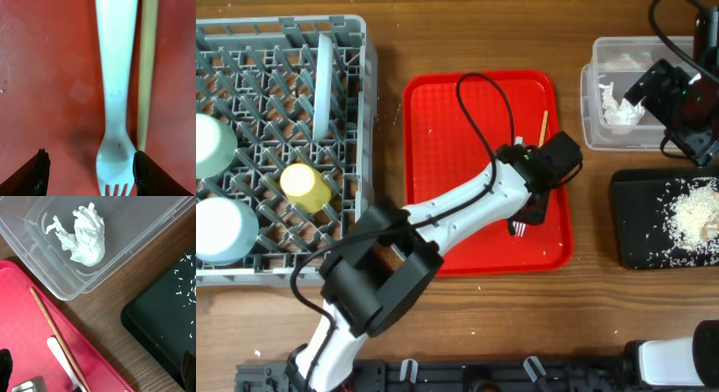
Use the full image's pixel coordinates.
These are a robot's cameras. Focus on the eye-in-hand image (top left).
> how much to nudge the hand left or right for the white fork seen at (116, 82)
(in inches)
Right by 0.6 inches
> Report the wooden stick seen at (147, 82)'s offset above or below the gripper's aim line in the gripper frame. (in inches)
Up by 1.4 inches
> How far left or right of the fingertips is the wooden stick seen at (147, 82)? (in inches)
Right by 1.3 inches
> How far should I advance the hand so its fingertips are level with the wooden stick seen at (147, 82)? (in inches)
1.0 inches
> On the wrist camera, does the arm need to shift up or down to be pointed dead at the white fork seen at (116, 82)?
Up
